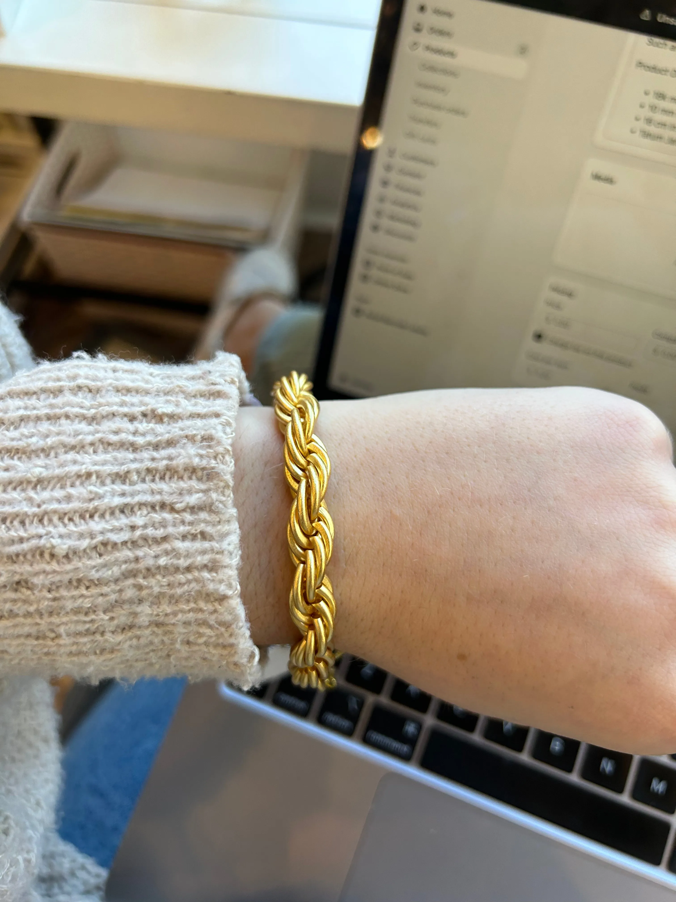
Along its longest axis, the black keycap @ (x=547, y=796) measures 7.7 cm.
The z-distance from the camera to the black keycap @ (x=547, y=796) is 23.1 cm.
